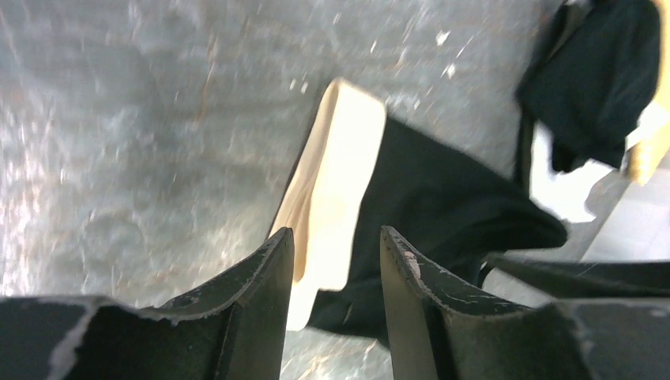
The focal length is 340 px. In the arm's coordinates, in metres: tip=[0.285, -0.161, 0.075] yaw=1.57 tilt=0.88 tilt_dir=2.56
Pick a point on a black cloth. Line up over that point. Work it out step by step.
Black cloth: at (464, 214)
Where the gripper would land: (279, 207)
Offset right in the image ≈ 0.148 m
Offset up in the image ≈ -0.022 m
Image right, in the arm's axes = (cos(yaw), sin(yaw)) = (cos(1.57), sin(1.57)) = (0.001, 1.000)
Image up, in the arm's axes = (-sin(yaw), cos(yaw)) = (-1.000, 0.001)
Move = offset right * image right + offset up * image up = 0.148 * (0.001, 1.000) + (-0.022) * (-1.000, 0.001) = (0.022, 0.148) m
Target = tip + move = (0.285, -0.161) + (0.022, 0.148) = (0.307, -0.013) m
Length of the move = sqrt(0.022^2 + 0.148^2) = 0.150 m
Already lined up (within 0.02 m)? 0.150 >= 0.02, so no
